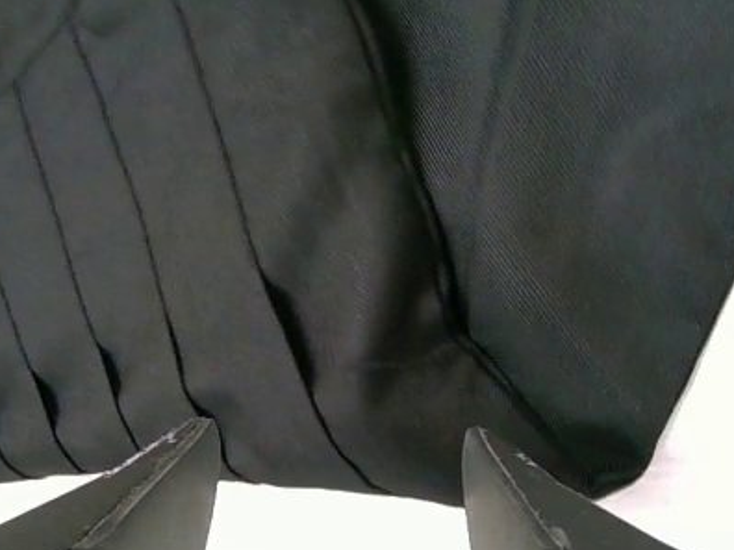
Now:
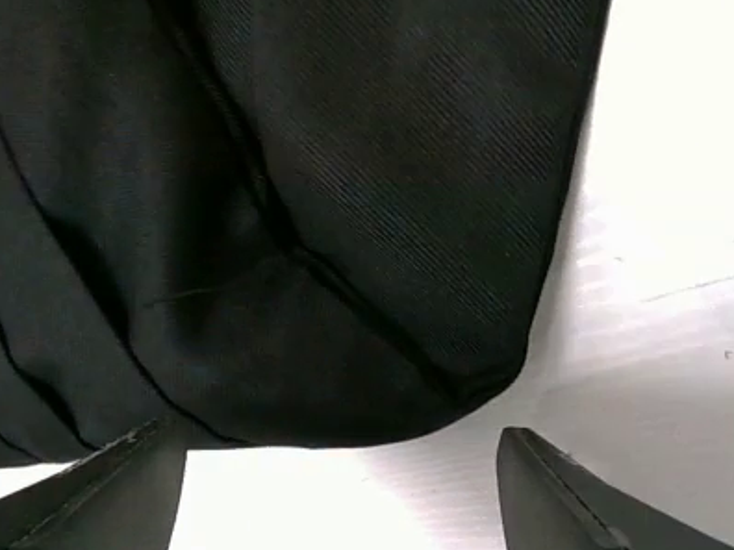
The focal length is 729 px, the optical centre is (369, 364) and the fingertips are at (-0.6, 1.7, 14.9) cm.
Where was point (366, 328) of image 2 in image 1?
[517, 412]
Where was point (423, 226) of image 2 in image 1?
[583, 340]
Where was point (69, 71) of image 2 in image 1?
[314, 167]
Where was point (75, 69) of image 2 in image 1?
[319, 167]
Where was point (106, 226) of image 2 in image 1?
[316, 297]
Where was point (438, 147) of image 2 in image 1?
[612, 283]
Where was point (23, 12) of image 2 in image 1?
[284, 113]
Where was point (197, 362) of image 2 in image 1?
[370, 420]
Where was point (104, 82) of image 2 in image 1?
[345, 182]
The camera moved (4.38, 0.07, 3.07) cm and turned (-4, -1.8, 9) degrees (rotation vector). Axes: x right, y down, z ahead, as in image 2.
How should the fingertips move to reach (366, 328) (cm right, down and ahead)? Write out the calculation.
Match in image 1: (517, 412)
Lens distortion: small
With the camera's turn undone = (517, 412) rotated by (4, 1.8, -9) degrees = (542, 336)
Shift in x = 542 - 366 = 176 px
Pixels from centre = 542 - 369 = 173 px
Depth = (focal length * move right - pixels from centre * move ahead) / shift = (729 * 4.38 - 173 * 3.07) / 176 = (3193.02 - 531.11) / 176 = 2661.91 / 176 = 15.1 cm
Right of the camera = (x - centre x) * depth / focal length = (366 - 369) * 15.1 / 729 = -0.1 cm
Down from the camera = (y - centre y) * depth / focal length = (328 - 364) * 15.1 / 729 = -0.7 cm
From the fingertips = (right, down, depth) - fingertips = (-0.1, -0.7, 15.1) - (-0.6, 1.7, 14.9) = (0.5, -2.4, 0.2) cm
Between the fingers? no
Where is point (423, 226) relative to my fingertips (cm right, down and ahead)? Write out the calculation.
Match in image 1: (583, 340)
Lens distortion: small
With the camera's turn undone = (583, 340) rotated by (4, 1.8, -9) degrees = (599, 253)
Shift in x = 599 - 423 = 176 px
Pixels from centre = 599 - 369 = 230 px
Depth = (focal length * move right - pixels from centre * move ahead) / shift = (729 * 4.38 - 230 * 3.07) / 176 = (3193.02 - 706.1) / 176 = 2486.92 / 176 = 14.1 cm
Right of the camera = (x - centre x) * depth / focal length = (423 - 369) * 14.1 / 729 = 1.0 cm
Down from the camera = (y - centre y) * depth / focal length = (226 - 364) * 14.1 / 729 = -2.7 cm
From the fingertips = (right, down, depth) - fingertips = (1.0, -2.7, 14.1) - (-0.6, 1.7, 14.9) = (1.6, -4.4, -0.8) cm
Between the fingers? no
